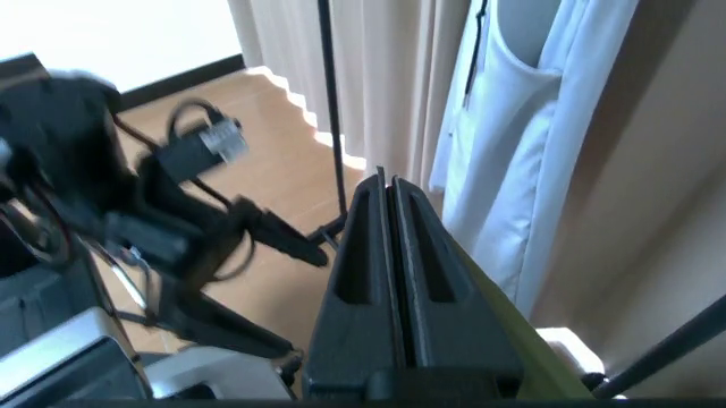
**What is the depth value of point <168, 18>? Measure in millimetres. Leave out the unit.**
1676

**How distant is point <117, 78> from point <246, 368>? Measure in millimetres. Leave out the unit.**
1671

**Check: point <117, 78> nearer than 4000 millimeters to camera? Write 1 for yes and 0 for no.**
1

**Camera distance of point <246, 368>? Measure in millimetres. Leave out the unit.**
632

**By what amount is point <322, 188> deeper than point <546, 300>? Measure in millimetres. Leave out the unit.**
385

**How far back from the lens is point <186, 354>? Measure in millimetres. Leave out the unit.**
678

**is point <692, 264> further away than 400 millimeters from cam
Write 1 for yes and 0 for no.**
1

